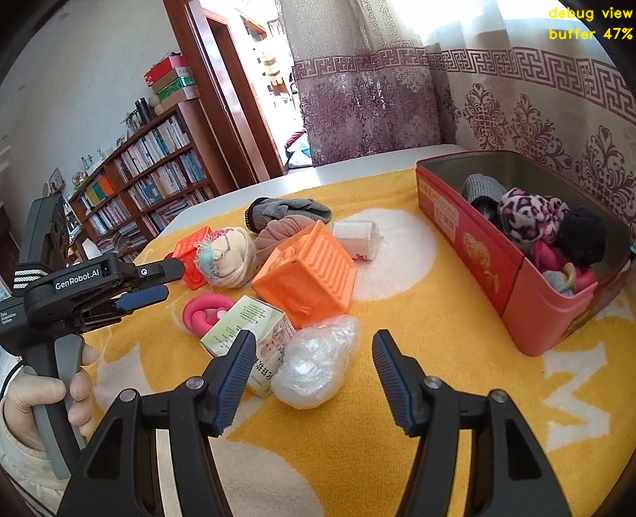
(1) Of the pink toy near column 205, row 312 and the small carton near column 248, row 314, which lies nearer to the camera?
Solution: The small carton
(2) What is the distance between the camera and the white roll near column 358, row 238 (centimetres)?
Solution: 21.9 cm
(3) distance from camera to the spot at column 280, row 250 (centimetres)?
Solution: 21.2 cm
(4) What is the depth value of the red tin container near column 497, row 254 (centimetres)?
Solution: 13.5 cm
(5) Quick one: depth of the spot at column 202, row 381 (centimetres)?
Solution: 7.4 cm
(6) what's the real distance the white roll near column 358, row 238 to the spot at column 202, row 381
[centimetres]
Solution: 18.0 cm
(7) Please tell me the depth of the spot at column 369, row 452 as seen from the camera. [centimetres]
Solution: 10.9 cm
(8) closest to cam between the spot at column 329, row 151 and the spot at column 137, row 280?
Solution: The spot at column 137, row 280
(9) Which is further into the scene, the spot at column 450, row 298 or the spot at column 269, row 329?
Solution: The spot at column 450, row 298
